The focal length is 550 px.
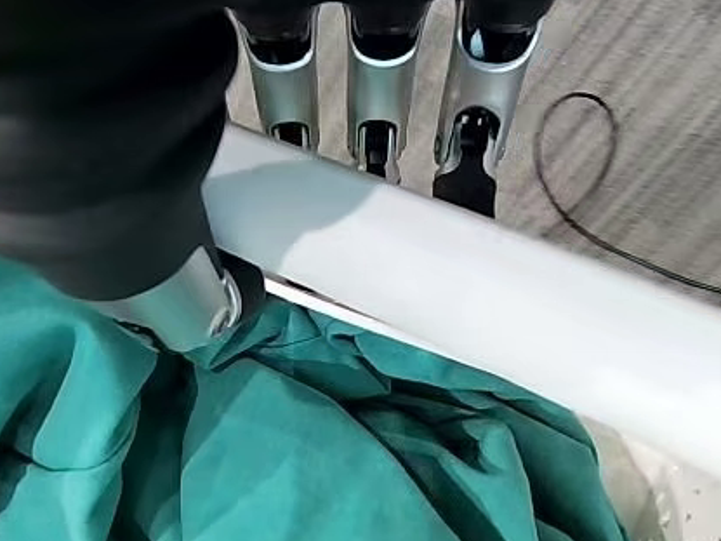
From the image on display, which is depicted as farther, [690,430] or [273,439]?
[273,439]

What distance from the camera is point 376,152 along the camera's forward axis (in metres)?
0.15

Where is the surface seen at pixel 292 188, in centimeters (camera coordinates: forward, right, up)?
(9.8, -1.2, 1.5)

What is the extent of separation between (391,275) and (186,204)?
3.9 centimetres

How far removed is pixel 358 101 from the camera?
0.14m

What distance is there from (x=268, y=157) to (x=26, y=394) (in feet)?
0.26

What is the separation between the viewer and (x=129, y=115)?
5.1 cm

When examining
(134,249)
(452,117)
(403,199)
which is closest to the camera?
(134,249)

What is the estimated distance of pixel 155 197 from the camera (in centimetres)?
6.4

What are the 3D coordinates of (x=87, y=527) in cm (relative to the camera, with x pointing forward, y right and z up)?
(13.0, -6.8, -6.4)

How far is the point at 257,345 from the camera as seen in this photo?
0.445 ft

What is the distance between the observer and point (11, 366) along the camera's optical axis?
0.11 m

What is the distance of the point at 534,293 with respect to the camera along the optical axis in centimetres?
9.2

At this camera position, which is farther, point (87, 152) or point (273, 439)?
point (273, 439)

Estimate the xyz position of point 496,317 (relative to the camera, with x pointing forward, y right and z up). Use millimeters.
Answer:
(94, 23, -8)

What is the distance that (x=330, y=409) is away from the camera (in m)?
0.14

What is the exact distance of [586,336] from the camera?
0.09 meters

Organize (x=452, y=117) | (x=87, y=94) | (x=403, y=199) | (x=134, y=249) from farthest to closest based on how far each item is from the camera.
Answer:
(x=452, y=117), (x=403, y=199), (x=134, y=249), (x=87, y=94)

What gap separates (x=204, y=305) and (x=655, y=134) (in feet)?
2.50

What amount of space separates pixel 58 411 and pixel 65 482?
1.9 cm

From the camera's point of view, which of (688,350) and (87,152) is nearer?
(87,152)

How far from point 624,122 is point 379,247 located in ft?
2.48

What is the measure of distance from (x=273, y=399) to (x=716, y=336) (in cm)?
9.3
